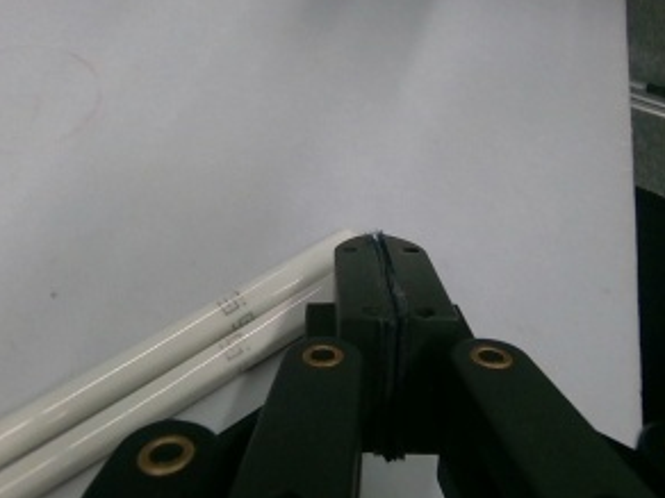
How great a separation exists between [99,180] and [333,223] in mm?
60

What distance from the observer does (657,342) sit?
198mm

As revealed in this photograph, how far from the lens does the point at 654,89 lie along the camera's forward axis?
3.443ft

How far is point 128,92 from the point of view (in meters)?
0.138

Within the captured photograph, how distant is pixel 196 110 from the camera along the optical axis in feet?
0.452

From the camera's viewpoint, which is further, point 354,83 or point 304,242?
point 354,83

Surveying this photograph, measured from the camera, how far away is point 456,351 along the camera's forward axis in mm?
70

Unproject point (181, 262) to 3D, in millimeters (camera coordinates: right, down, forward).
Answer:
(-35, 3, 115)

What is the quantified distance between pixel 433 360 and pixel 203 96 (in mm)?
103

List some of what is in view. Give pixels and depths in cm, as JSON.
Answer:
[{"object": "chopsticks", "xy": [192, 349], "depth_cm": 10.7}]

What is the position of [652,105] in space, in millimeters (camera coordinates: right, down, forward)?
(669, -300, 1025)

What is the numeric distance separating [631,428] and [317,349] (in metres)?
0.081

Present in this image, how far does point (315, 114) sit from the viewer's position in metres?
0.141

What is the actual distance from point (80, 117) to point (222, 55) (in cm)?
4.5

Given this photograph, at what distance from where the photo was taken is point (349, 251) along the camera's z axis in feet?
0.313

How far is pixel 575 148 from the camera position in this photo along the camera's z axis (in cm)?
14.6

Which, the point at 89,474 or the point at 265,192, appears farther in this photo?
the point at 265,192

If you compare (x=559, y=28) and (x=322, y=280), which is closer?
(x=322, y=280)
